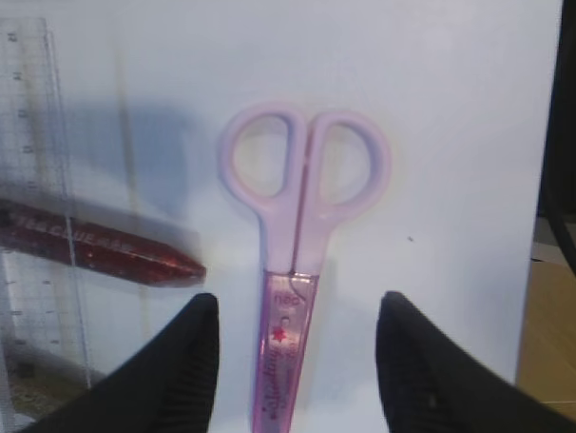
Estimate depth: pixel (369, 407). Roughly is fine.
175 millimetres
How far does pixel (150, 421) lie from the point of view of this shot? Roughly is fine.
69 millimetres
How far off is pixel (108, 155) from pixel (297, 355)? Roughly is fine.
90 millimetres
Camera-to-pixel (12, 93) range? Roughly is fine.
136 millimetres
